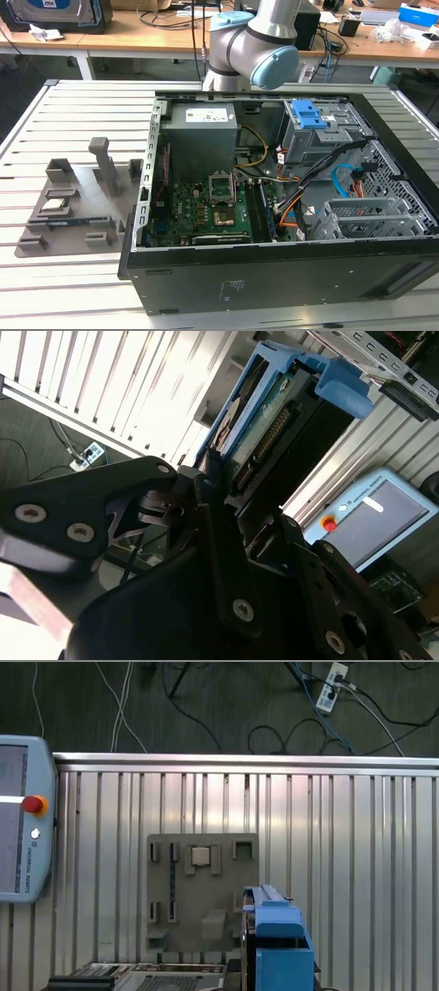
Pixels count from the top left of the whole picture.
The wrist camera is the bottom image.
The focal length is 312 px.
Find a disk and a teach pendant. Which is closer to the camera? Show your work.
Disk: at (276, 952), depth ≈ 11.0 cm
Teach pendant: at (20, 819), depth ≈ 54.6 cm
Comparison: 11.0 < 54.6
Closer to the camera: disk
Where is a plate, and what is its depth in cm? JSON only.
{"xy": [180, 920], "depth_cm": 57.2}
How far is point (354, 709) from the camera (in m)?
1.456
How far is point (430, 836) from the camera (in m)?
0.591
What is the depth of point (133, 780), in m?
0.587
